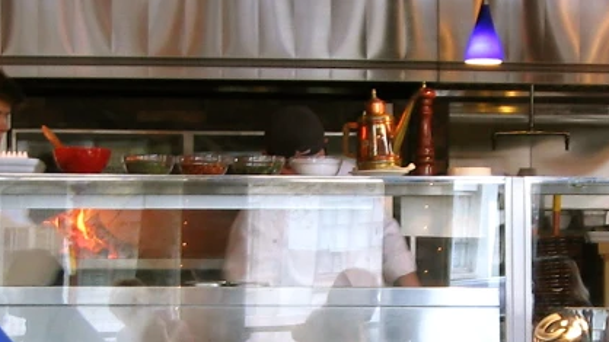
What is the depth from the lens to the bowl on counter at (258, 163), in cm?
377.0
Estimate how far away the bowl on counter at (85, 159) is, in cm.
374.0
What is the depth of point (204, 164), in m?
3.719
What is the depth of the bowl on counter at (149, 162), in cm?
373.8
